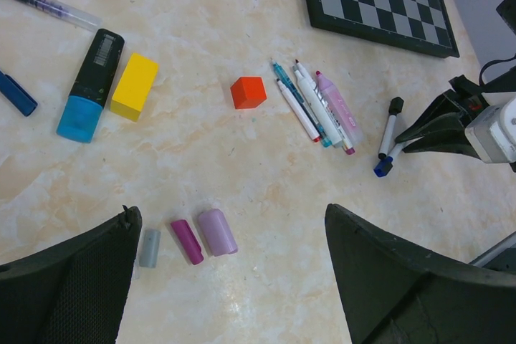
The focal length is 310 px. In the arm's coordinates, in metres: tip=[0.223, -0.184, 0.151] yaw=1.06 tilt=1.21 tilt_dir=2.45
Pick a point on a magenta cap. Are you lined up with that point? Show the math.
Magenta cap: at (180, 226)
Spot straight below the gripper: (167, 237)
Offset right in the picture ~ 0.009 m
Offset up in the picture ~ 0.008 m
Picture right, in the arm's axes = (cos(yaw), sin(yaw)) = (cos(1.06), sin(1.06)) = (0.489, 0.872)
Picture up, in the arm's axes = (-sin(yaw), cos(yaw)) = (-0.872, 0.489)
Move = offset right * picture right + offset up * picture up = 0.009 * (0.489, 0.872) + 0.008 * (-0.872, 0.489) = (-0.003, 0.012) m
Goal = tip + move = (0.223, -0.184) + (-0.003, 0.012) = (0.220, -0.172) m
Length of the move = sqrt((-0.003)**2 + 0.012**2) = 0.012 m
Lined up (within 0.02 m)? 0.012 < 0.02, so yes
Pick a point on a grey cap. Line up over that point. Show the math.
Grey cap: at (148, 257)
Spot straight below the gripper: (167, 237)
Offset right in the picture ~ -0.016 m
Offset up in the picture ~ -0.018 m
Picture right, in the arm's axes = (cos(yaw), sin(yaw)) = (cos(1.06), sin(1.06)) = (0.489, 0.872)
Picture up, in the arm's axes = (-sin(yaw), cos(yaw)) = (-0.872, 0.489)
Move = offset right * picture right + offset up * picture up = -0.016 * (0.489, 0.872) + (-0.018) * (-0.872, 0.489) = (0.008, -0.023) m
Goal = tip + move = (0.223, -0.184) + (0.008, -0.023) = (0.231, -0.207) m
Length of the move = sqrt(0.008**2 + (-0.023)**2) = 0.024 m
Lined up already (within 0.02 m)? 0.024 >= 0.02, so no
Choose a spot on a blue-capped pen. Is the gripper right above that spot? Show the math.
Blue-capped pen: at (1, 80)
Spot straight below the gripper: (167, 237)
Offset right in the picture ~ -0.137 m
Offset up in the picture ~ 0.108 m
Picture right, in the arm's axes = (cos(yaw), sin(yaw)) = (cos(1.06), sin(1.06)) = (0.489, 0.872)
Picture up, in the arm's axes = (-sin(yaw), cos(yaw)) = (-0.872, 0.489)
Move = offset right * picture right + offset up * picture up = -0.137 * (0.489, 0.872) + 0.108 * (-0.872, 0.489) = (-0.161, -0.067) m
Goal = tip + move = (0.223, -0.184) + (-0.161, -0.067) = (0.062, -0.251) m
Length of the move = sqrt((-0.161)**2 + (-0.067)**2) = 0.174 m
Lined up (within 0.02 m)? 0.174 >= 0.02, so no
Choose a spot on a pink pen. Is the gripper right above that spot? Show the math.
Pink pen: at (327, 89)
Spot straight below the gripper: (167, 237)
Offset right in the picture ~ 0.181 m
Offset up in the picture ~ 0.184 m
Picture right, in the arm's axes = (cos(yaw), sin(yaw)) = (cos(1.06), sin(1.06)) = (0.489, 0.872)
Picture up, in the arm's axes = (-sin(yaw), cos(yaw)) = (-0.872, 0.489)
Move = offset right * picture right + offset up * picture up = 0.181 * (0.489, 0.872) + 0.184 * (-0.872, 0.489) = (-0.072, 0.248) m
Goal = tip + move = (0.223, -0.184) + (-0.072, 0.248) = (0.151, 0.064) m
Length of the move = sqrt((-0.072)**2 + 0.248**2) = 0.258 m
Lined up (within 0.02 m)? 0.258 >= 0.02, so no
